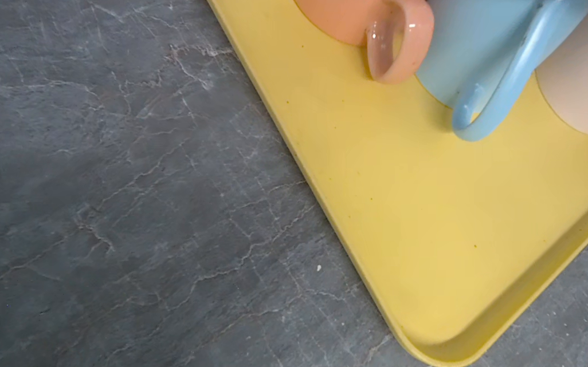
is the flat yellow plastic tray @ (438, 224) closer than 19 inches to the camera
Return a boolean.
True
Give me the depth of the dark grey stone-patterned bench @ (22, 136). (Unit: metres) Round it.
It's about 0.19 metres away.
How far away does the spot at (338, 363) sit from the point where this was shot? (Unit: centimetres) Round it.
Roughly 18 centimetres.
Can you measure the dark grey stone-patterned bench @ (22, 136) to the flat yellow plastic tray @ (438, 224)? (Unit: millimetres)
Approximately 203 millimetres.
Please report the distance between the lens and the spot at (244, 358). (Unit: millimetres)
Its depth is about 174 millimetres.
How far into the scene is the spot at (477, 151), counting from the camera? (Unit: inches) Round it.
About 9 inches.
